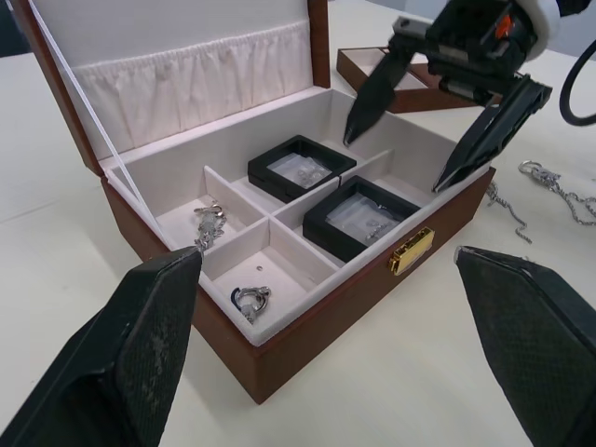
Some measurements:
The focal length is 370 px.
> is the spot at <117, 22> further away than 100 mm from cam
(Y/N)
Y
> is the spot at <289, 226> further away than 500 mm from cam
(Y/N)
N
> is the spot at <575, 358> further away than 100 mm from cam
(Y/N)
N
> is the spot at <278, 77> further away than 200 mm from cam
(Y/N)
Y
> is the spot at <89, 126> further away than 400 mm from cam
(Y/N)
N
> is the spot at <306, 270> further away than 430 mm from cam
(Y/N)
N
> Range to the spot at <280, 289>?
240 mm
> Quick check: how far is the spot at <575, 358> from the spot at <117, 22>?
281 mm
